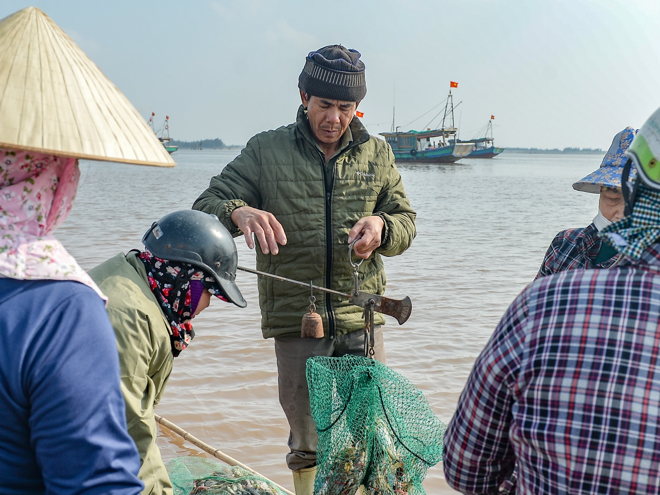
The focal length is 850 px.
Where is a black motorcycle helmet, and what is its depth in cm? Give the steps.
Pixel: (198, 247)
Edge pixels: (158, 220), (244, 299)
Size in pixels = sqrt((244 - 158)^2 + (299 - 220)^2) = 117 px
Physical size: about 25.8 cm
Depth = focal length * physical size / size in pixels = 850 * 25.8 / 117 = 187.4 cm
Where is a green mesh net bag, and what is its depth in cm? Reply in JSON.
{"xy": [371, 436], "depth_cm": 237.1}
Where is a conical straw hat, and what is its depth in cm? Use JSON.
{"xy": [18, 98], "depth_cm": 117.5}
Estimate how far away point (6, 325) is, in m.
1.11
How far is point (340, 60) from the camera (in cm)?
250.9
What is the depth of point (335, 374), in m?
2.44
